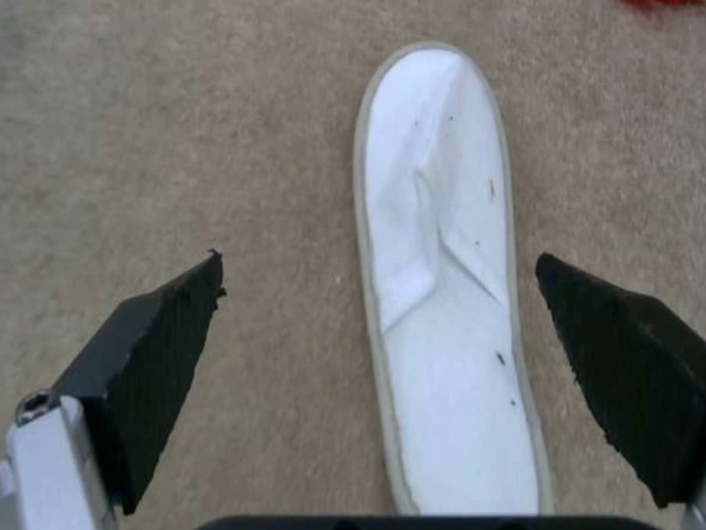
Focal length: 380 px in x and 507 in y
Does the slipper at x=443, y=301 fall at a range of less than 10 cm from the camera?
No.
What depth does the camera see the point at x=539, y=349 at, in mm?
Depth: 226 mm.
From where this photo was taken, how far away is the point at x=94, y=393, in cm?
6.7 cm or so.
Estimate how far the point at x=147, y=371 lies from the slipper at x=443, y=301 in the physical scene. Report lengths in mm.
Around 161 mm.
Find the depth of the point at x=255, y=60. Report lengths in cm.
Estimated at 30.0 cm.
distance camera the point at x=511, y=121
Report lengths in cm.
The depth is 28.9 cm.
